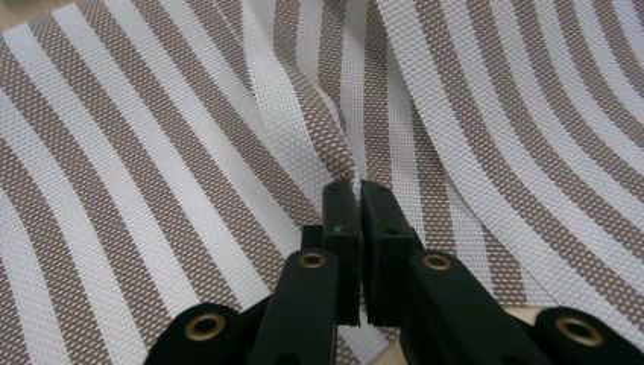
### Give the depth of the spot at pixel [561, 184] relative to the camera.
(A) 15.9 centimetres (B) 7.5 centimetres (C) 71.6 centimetres (D) 33.7 centimetres
(A)

### Give the depth of the mat seen at [312, 130] relative to the camera.
(A) 27.5 centimetres (B) 18.8 centimetres (C) 12.8 centimetres (D) 8.7 centimetres
(C)

### Give the depth of the spot at pixel [142, 314] relative to the camera.
(A) 29.1 centimetres (B) 13.7 centimetres
(B)

### Give the depth of the spot at pixel [210, 114] relative to the camera.
(A) 35.8 centimetres (B) 17.7 centimetres (C) 72.5 centimetres
(B)

### Give the depth of the spot at pixel [340, 231] relative to the camera.
(A) 7.9 centimetres (B) 12.7 centimetres (C) 32.8 centimetres (D) 20.4 centimetres
(A)

### Give the depth of the spot at pixel [85, 225] relative to the camera.
(A) 9.1 centimetres (B) 27.1 centimetres (C) 15.7 centimetres
(C)

### From where this photo was taken, how far away is the spot at pixel [73, 244]?
(A) 15.4 centimetres (B) 8.3 centimetres
(A)

